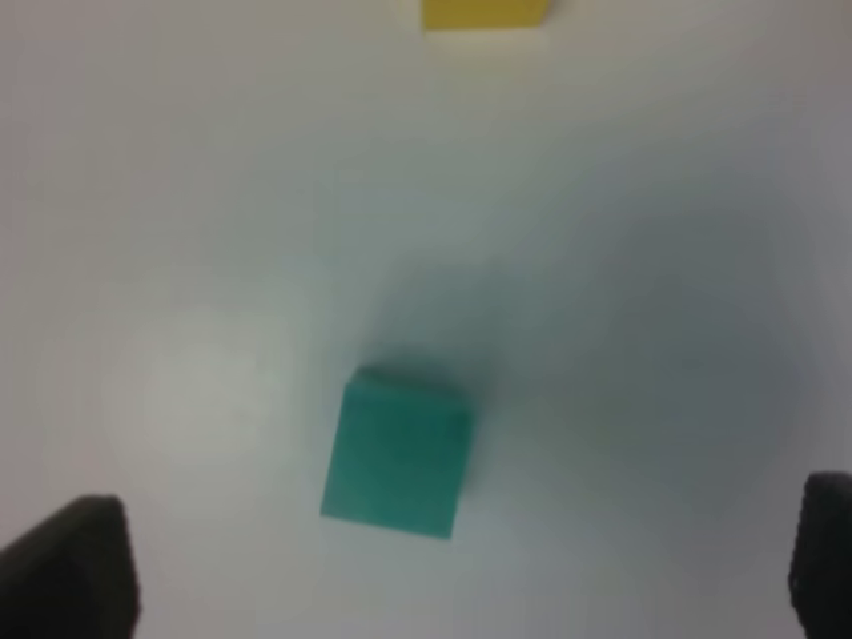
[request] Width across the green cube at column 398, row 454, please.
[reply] 4.0 centimetres
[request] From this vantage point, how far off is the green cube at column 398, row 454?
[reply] 23.7 centimetres
